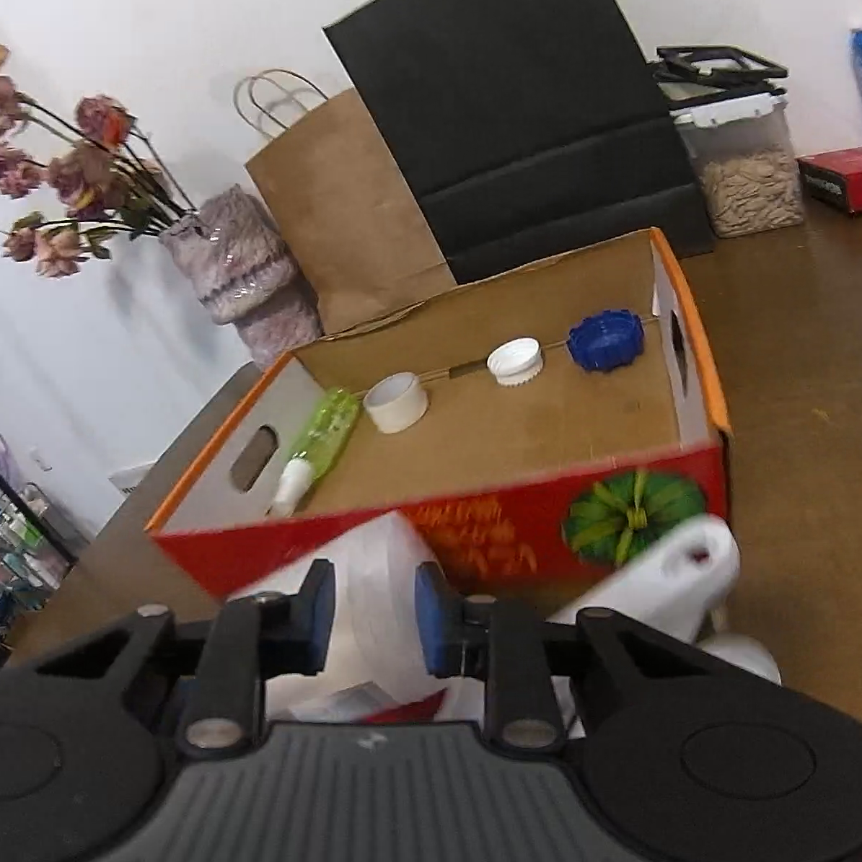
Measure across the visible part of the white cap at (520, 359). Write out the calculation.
True size ~ 3.8 cm
Opposite edges: (492, 374), (540, 350)
Apparent size = sqrt((540 - 492)**2 + (374 - 350)**2) = 54 px
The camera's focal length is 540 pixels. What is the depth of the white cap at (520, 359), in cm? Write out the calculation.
Distance = focal length * true size / apparent size = 540 * 3.8 / 54 = 38.0 cm
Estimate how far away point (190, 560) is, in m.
0.32
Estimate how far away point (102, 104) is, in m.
0.42
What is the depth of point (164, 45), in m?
0.51
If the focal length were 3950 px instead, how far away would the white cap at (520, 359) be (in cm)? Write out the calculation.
Distance = focal length * true size / apparent size = 3950 * 3.8 / 54 = 278.0 cm
